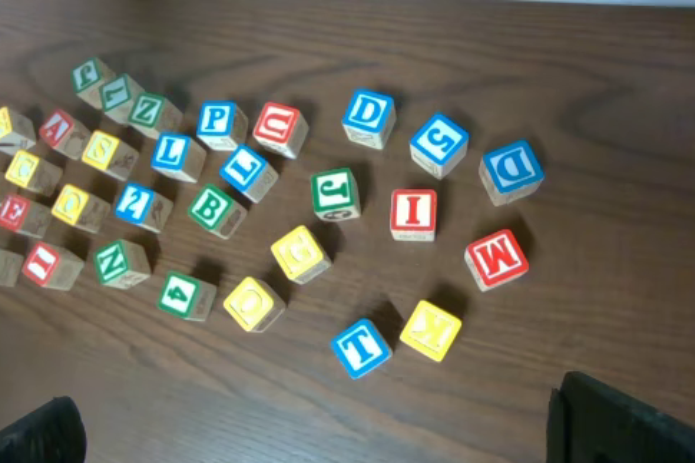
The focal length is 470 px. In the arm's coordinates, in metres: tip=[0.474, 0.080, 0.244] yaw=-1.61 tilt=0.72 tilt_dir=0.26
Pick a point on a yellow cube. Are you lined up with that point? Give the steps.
Yellow cube: at (303, 258)
Where the gripper would land, going straight down: (397, 389)
Gap right in the image ≈ -0.061 m
Gap up in the image ≈ 0.091 m
Image right, in the arm's axes = (cos(yaw), sin(yaw)) = (cos(-1.61), sin(-1.61)) = (-0.039, -0.999)
Image up, in the arm's axes = (-sin(yaw), cos(yaw)) = (0.999, -0.039)
Move = gap right * image right + gap up * image up = -0.061 * (-0.039, -0.999) + 0.091 * (0.999, -0.039) = (0.093, 0.057) m
Goal = tip + move = (0.474, 0.080) + (0.093, 0.057) = (0.567, 0.137) m
Length of the move = sqrt(0.093^2 + 0.057^2) = 0.109 m
Lined up (within 0.02 m)? 0.109 >= 0.02, so no
